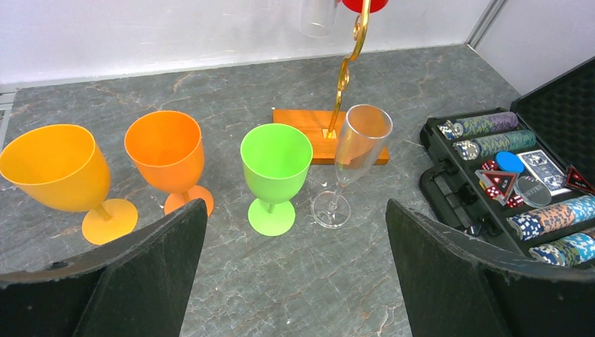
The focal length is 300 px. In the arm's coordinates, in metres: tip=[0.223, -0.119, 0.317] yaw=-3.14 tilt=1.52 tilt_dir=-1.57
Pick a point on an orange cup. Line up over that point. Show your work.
Orange cup: at (164, 135)
Going straight down, the gripper lands at: (273, 323)
Offset right in the picture ≈ -0.154 m
Offset up in the picture ≈ 0.191 m
Picture right, in the arm's axes = (cos(yaw), sin(yaw)) = (cos(-3.14), sin(-3.14)) = (-1.000, -0.002)
Picture up, in the arm's axes = (-sin(yaw), cos(yaw)) = (0.002, -1.000)
Move = offset right * picture right + offset up * picture up = -0.154 * (-1.000, -0.002) + 0.191 * (0.002, -1.000) = (0.154, -0.191) m
Goal = tip + move = (0.223, -0.119) + (0.154, -0.191) = (0.377, -0.310) m
Distance to move = sqrt(0.154^2 + (-0.191)^2) = 0.245 m
Lined up before the move (within 0.02 m)? 0.245 >= 0.02, so no
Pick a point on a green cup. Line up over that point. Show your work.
Green cup: at (276, 147)
Going straight down, the gripper lands at: (273, 323)
Offset right in the picture ≈ -0.012 m
Offset up in the picture ≈ 0.187 m
Picture right, in the arm's axes = (cos(yaw), sin(yaw)) = (cos(-3.14), sin(-3.14)) = (-1.000, -0.002)
Picture up, in the arm's axes = (-sin(yaw), cos(yaw)) = (0.002, -1.000)
Move = offset right * picture right + offset up * picture up = -0.012 * (-1.000, -0.002) + 0.187 * (0.002, -1.000) = (0.012, -0.187) m
Goal = tip + move = (0.223, -0.119) + (0.012, -0.187) = (0.235, -0.306) m
Distance to move = sqrt(0.012^2 + (-0.187)^2) = 0.187 m
Lined up before the move (within 0.02 m)? 0.187 >= 0.02, so no
